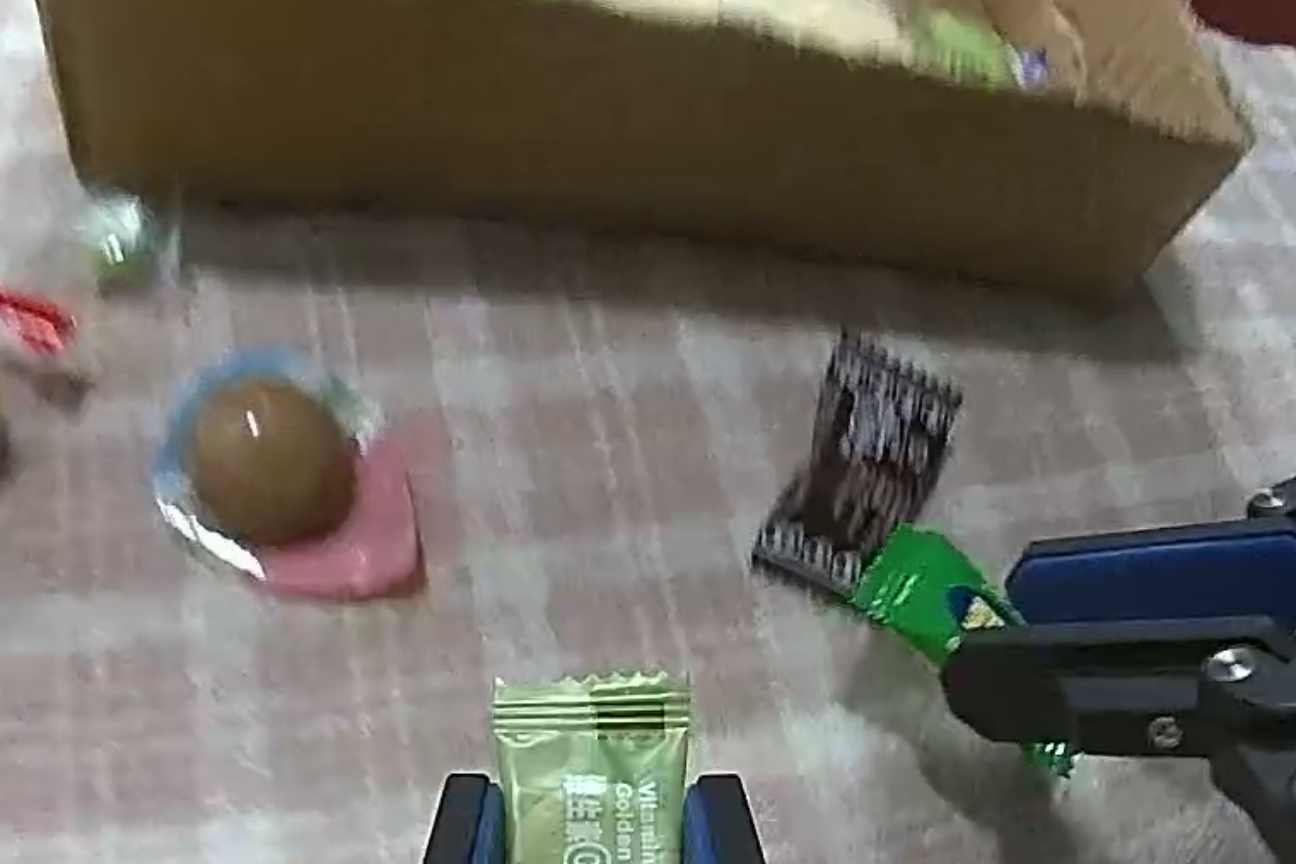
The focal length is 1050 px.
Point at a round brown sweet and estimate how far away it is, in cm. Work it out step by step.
Position in the image: (267, 453)
Endpoints: (271, 376), (271, 545)
Apparent size = 545 − 376 = 169 px
Physical size ≈ 2.8 cm
Distance = focal length × physical size ÷ apparent size = 1050 × 2.8 ÷ 169 = 17.4 cm
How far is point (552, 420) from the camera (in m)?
0.19
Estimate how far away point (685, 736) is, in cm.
12.9
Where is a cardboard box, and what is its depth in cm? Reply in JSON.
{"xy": [200, 82], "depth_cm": 16.5}
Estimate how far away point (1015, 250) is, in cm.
22.4
